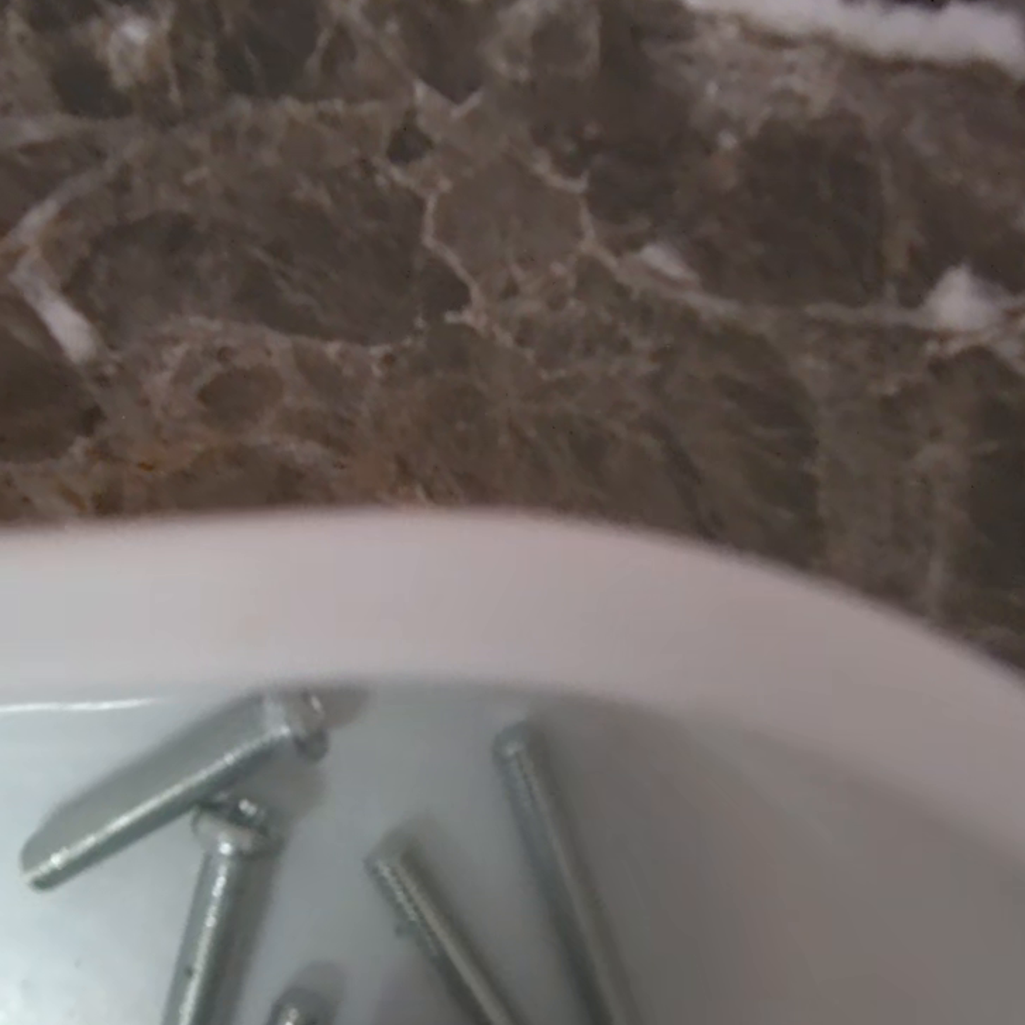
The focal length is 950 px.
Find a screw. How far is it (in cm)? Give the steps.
Pixel: (223, 749)
Edge pixels: (21, 854), (322, 708)
Size in the image = √((322 − 21)² + (854 − 708)²) = 335 px
True size ≈ 3.4 cm
Depth = focal length × true size ÷ size in the image = 950 × 3.4 ÷ 335 = 9.6 cm
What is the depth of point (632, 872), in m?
0.100
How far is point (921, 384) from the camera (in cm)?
10.0
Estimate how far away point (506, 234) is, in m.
0.098
